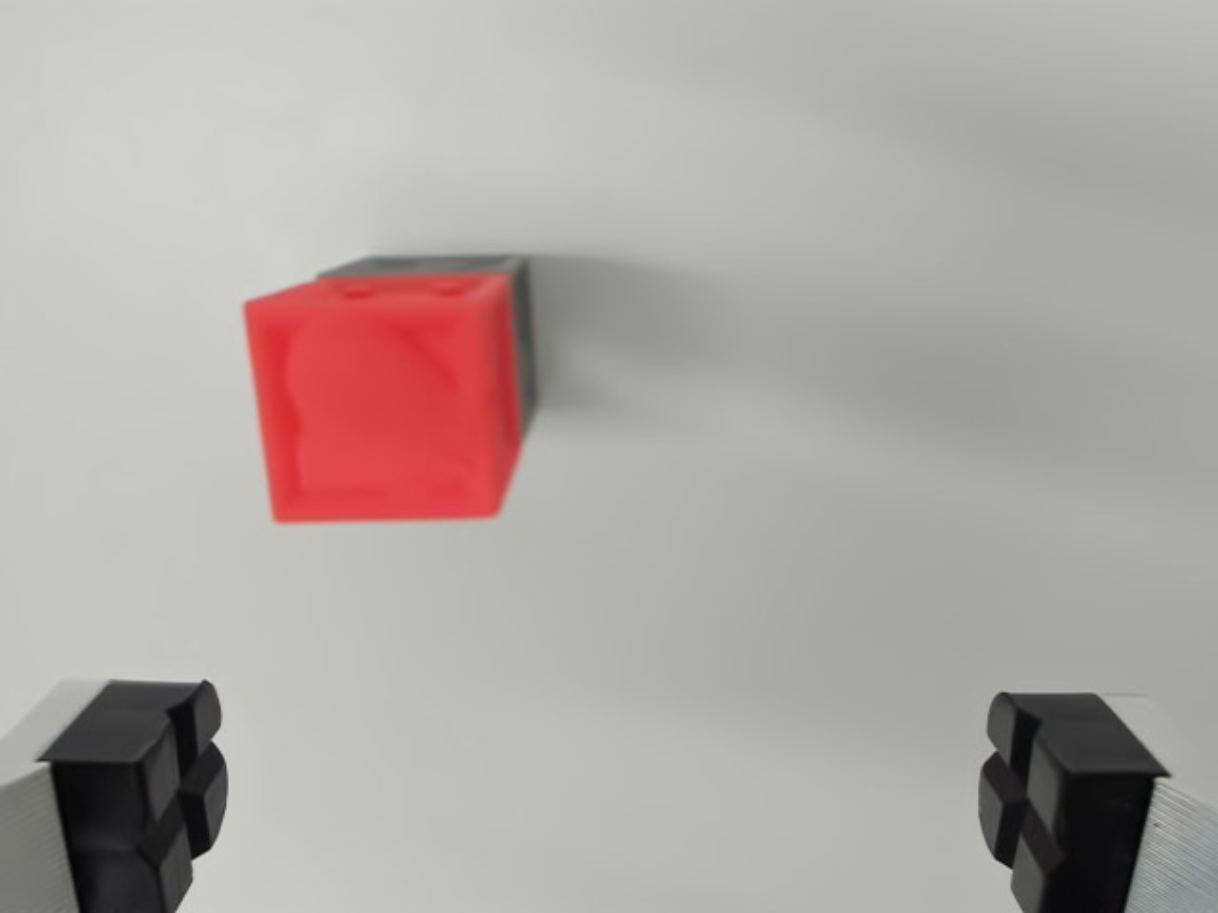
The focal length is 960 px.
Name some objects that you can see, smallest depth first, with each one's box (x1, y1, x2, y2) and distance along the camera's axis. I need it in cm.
red cube: [246, 257, 535, 521]; 22.8 cm
gray block: [320, 255, 539, 432]; 29.8 cm

